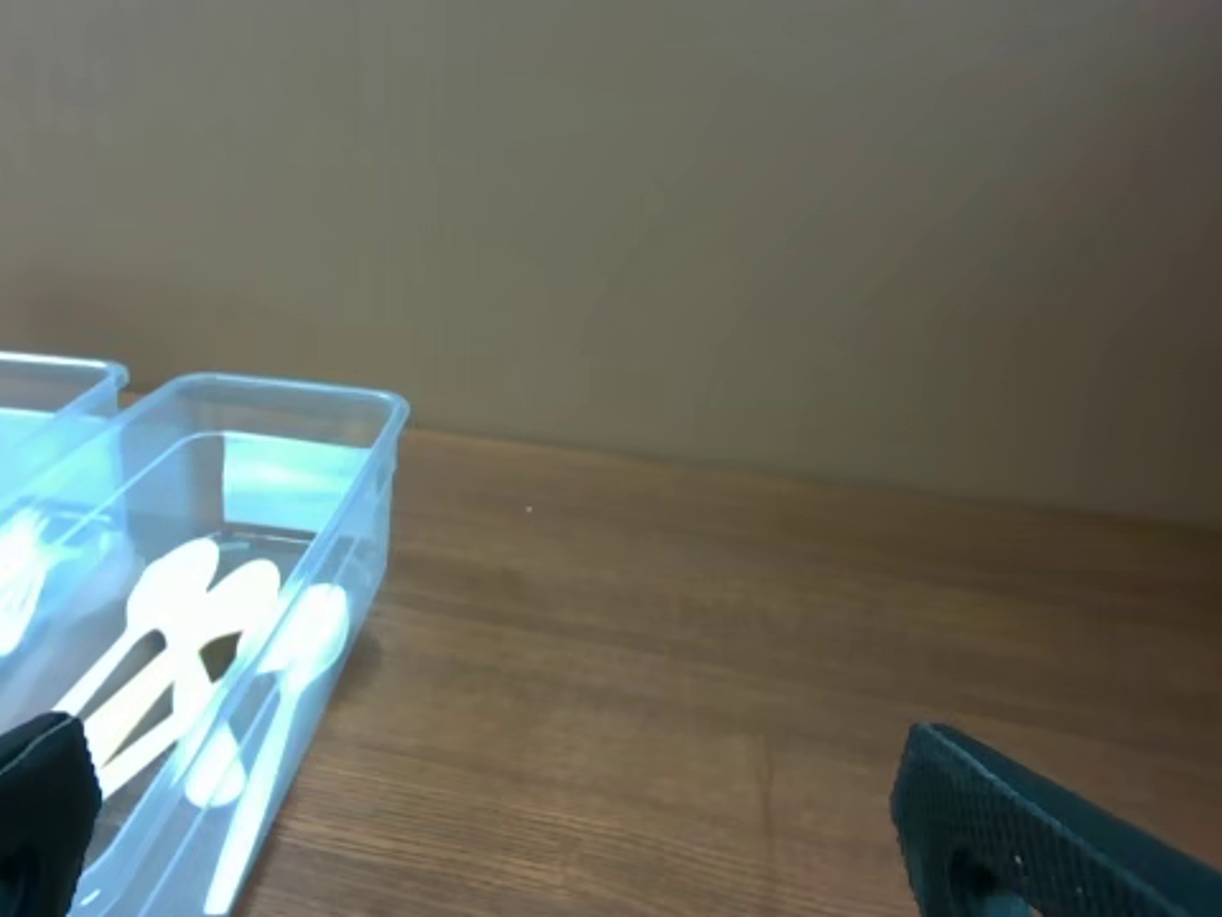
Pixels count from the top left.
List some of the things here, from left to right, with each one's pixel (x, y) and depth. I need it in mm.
1. white plastic spoon: [179, 576], 411 mm
2. white plastic spoon: [250, 592], 405 mm

